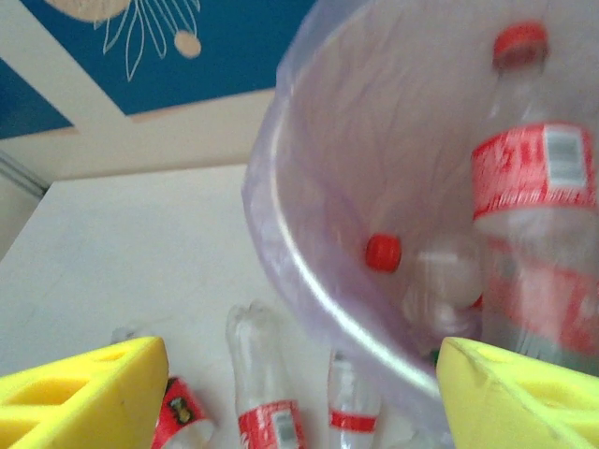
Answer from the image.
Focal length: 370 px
If the left side of the image is trimmed away right up to the gripper, is the red-capped bottle at pixel (533, 168) removed?
(A) yes (B) no
(B)
If you stood in front of the camera facing into its lens, which hand would be on the side of the red-capped bottle at pixel (533, 168): left or right?
(A) left (B) right
(A)
